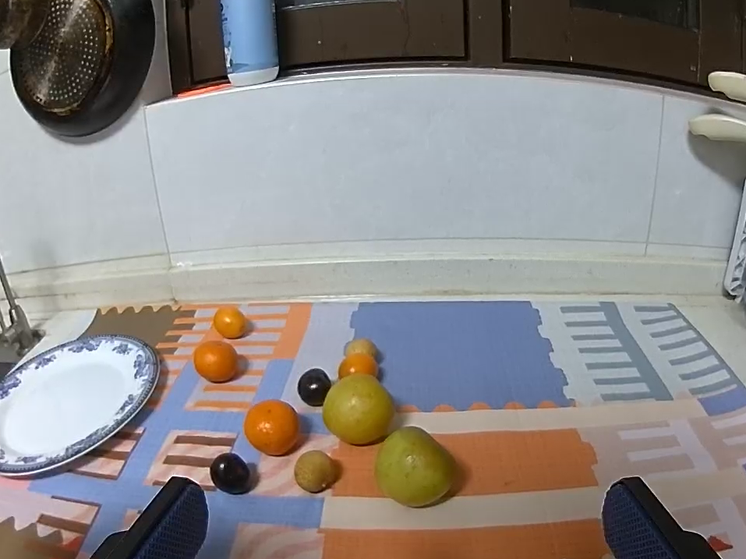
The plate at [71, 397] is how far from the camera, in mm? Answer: Approx. 384 millimeters.
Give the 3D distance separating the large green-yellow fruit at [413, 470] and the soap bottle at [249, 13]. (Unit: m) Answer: Approx. 0.470 meters.
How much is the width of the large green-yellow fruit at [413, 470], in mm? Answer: Approx. 48 millimeters.
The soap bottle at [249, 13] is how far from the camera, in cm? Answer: Approx. 40.3 centimeters.
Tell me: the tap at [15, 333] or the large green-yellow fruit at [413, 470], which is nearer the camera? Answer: The large green-yellow fruit.
